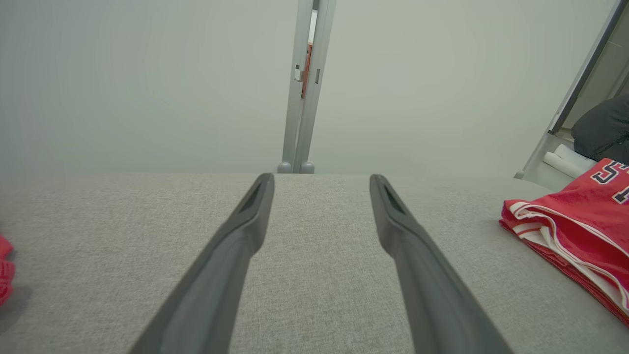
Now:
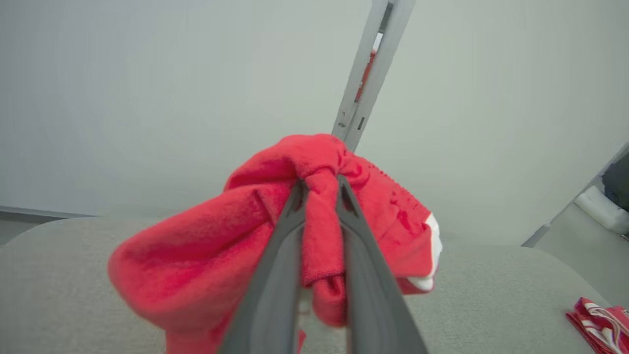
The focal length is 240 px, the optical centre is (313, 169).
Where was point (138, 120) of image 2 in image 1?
[85, 89]
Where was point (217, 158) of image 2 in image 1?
[176, 124]
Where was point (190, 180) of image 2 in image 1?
[151, 154]
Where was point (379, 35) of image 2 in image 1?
out of view
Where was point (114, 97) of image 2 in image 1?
[56, 66]
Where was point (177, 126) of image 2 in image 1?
[127, 92]
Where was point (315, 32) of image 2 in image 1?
out of view
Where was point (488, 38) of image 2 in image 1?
out of view
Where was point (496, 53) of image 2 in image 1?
out of view
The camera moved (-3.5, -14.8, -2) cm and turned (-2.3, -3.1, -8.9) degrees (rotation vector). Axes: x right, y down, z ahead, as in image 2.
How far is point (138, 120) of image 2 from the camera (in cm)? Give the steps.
Match in image 1: (85, 89)
Lens distortion: too large to triangulate
Depth by eye ≈ 51.5 cm
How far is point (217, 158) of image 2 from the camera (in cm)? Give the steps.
Match in image 1: (176, 124)
Lens distortion: small
Corrected for the turn = (176, 124) rotated by (2.3, 3.1, 8.9) degrees = (200, 96)
Parallax in y = 96 − 158 = -62 px
Pixels from centre = 96 − 169 = -73 px
Depth = (focal length × move down − pixels from centre × move ahead) ÷ parallax = (240 × (-14.8) − (-73) × (-2)) ÷ (-62) = (-3552 − 146) ÷ (-62) = -3698 ÷ (-62) = 59.6 cm
